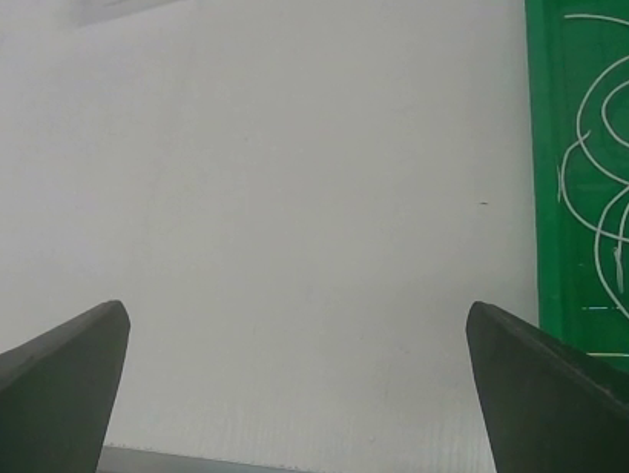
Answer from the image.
The z-distance from the camera to the surface at (431, 303) is 39.7 centimetres.
Straight-line distance, the surface at (408, 361) to the surface at (187, 301): 18.4 centimetres.
From the lens, the surface at (407, 303) is about 40.4 centimetres away.
Given the surface at (218, 33) and the surface at (187, 301), the farther one from the lens is the surface at (218, 33).
Of the surface at (144, 197) and the surface at (551, 166), the shallower in depth is the surface at (551, 166).
Relative to the camera, the surface at (408, 361) sits at a depth of 38.9 centimetres.
